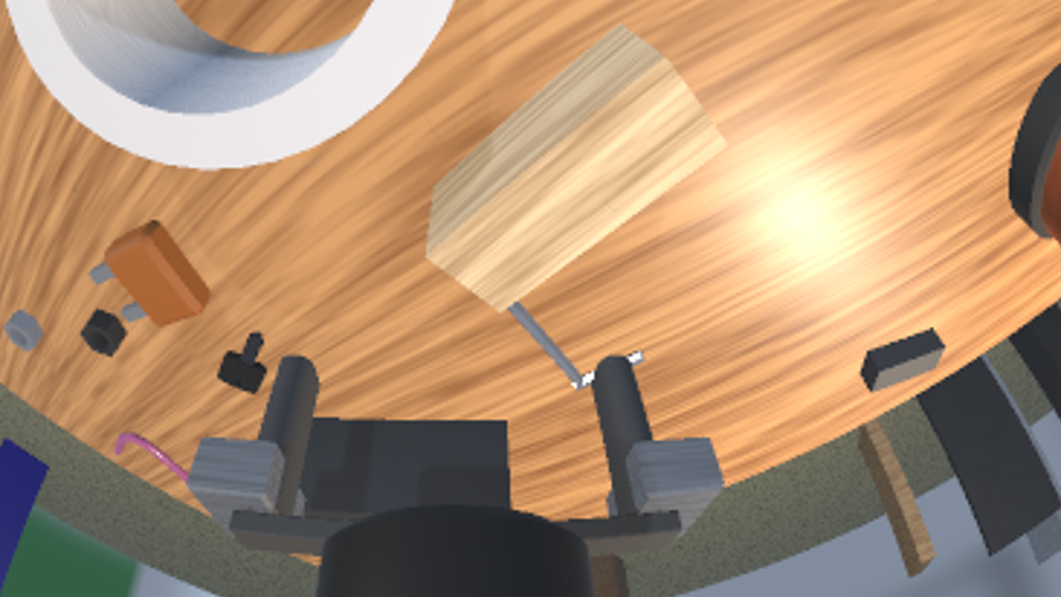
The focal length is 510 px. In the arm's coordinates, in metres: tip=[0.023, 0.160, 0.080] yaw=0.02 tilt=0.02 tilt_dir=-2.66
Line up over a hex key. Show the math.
Hex key: at (555, 352)
Going straight down, the gripper lands at: (457, 292)
Gap right in the picture ≈ 0.037 m
Gap up in the picture ≈ -0.026 m
Picture right, in the arm's axes = (cos(yaw), sin(yaw)) = (cos(0.02), sin(0.02)) = (1.000, 0.020)
Picture up, in the arm's axes = (-sin(yaw), cos(yaw)) = (-0.020, 1.000)
Move = gap right × picture right + gap up × picture up = 0.037 × (1.000, 0.020) + (-0.026) × (-0.020, 1.000) = (0.038, -0.025) m
Goal = tip + move = (0.023, 0.160) + (0.038, -0.025) = (0.061, 0.135) m
Length of the move = √(0.038² + (-0.025)²) = 0.045 m
Lined up before the move (within 0.02 m)? 0.045 ≥ 0.02, so no
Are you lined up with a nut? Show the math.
Nut: at (108, 328)
Going straight down, the gripper lands at: (457, 292)
Gap right in the picture ≈ -0.155 m
Gap up in the picture ≈ -0.015 m
Picture right, in the arm's axes = (cos(yaw), sin(yaw)) = (cos(0.02), sin(0.02)) = (1.000, 0.020)
Picture up, in the arm's axes = (-sin(yaw), cos(yaw)) = (-0.020, 1.000)
Move = gap right × picture right + gap up × picture up = -0.155 × (1.000, 0.020) + (-0.015) × (-0.020, 1.000) = (-0.155, -0.018) m
Goal = tip + move = (0.023, 0.160) + (-0.155, -0.018) = (-0.132, 0.142) m
Length of the move = √((-0.155)² + (-0.018)²) = 0.156 m
Lined up (within 0.02 m)? 0.156 ≥ 0.02, so no
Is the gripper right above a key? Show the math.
Key: at (244, 366)
Going straight down, the gripper lands at: (457, 292)
Gap right in the picture ≈ -0.094 m
Gap up in the picture ≈ -0.040 m
Picture right, in the arm's axes = (cos(yaw), sin(yaw)) = (cos(0.02), sin(0.02)) = (1.000, 0.020)
Picture up, in the arm's axes = (-sin(yaw), cos(yaw)) = (-0.020, 1.000)
Move = gap right × picture right + gap up × picture up = -0.094 × (1.000, 0.020) + (-0.040) × (-0.020, 1.000) = (-0.093, -0.042) m
Goal = tip + move = (0.023, 0.160) + (-0.093, -0.042) = (-0.070, 0.118) m
Length of the move = √((-0.093)² + (-0.042)²) = 0.102 m
Lined up (within 0.02 m)? 0.102 ≥ 0.02, so no
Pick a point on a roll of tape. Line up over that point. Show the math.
Roll of tape: at (123, 1)
Going straight down, the gripper lands at: (457, 292)
Gap right in the picture ≈ -0.084 m
Gap up in the picture ≈ 0.114 m
Picture right, in the arm's axes = (cos(yaw), sin(yaw)) = (cos(0.02), sin(0.02)) = (1.000, 0.020)
Picture up, in the arm's axes = (-sin(yaw), cos(yaw)) = (-0.020, 1.000)
Move = gap right × picture right + gap up × picture up = -0.084 × (1.000, 0.020) + 0.114 × (-0.020, 1.000) = (-0.086, 0.112) m
Goal = tip + move = (0.023, 0.160) + (-0.086, 0.112) = (-0.063, 0.272) m
Length of the move = √((-0.086)² + 0.112²) = 0.141 m
Lined up before the move (within 0.02 m)? 0.141 ≥ 0.02, so no
